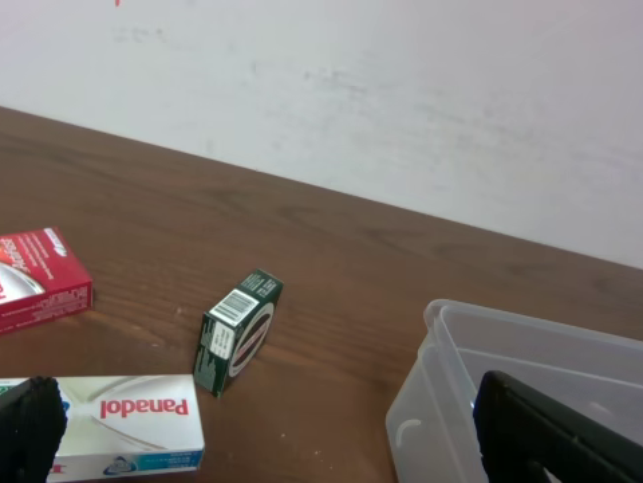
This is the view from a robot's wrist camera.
**Question:** Relative to the container @ x=614, y=376, is steering to the left a move away from or toward it?
**Answer:** away from

**Question:** Should the camera pan left to bring the container @ x=614, y=376 to the centre of the shot?
**Answer:** no

